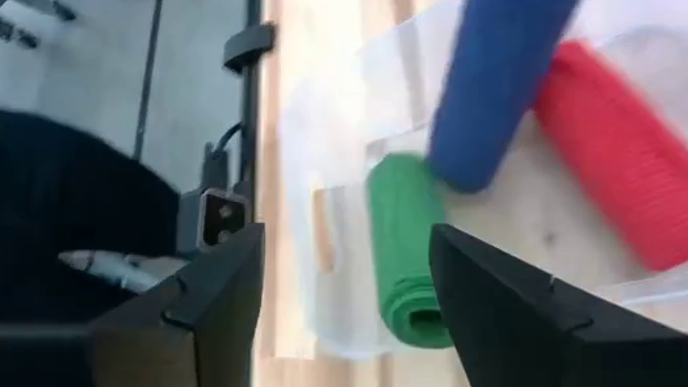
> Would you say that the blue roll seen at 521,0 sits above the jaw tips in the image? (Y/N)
Y.
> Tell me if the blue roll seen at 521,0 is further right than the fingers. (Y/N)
Y
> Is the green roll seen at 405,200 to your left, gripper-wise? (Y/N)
N
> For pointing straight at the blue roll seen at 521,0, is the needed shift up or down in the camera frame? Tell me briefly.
Up, in its own frame.
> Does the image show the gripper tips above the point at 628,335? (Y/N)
Y.
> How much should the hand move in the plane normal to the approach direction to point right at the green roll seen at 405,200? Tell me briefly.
You'd move 3.4 cm to the right and 2.9 cm down.
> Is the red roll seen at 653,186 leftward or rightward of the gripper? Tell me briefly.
I'm going with right.
